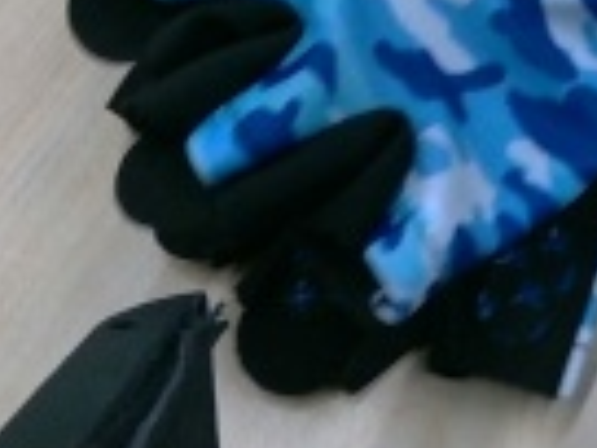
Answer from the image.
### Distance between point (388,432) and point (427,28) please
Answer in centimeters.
~5.8cm

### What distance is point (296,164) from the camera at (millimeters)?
~129mm

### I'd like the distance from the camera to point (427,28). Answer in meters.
~0.130m

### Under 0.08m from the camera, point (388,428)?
no

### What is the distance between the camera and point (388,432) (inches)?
~5.4in

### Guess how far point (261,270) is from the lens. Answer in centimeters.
~14.1cm

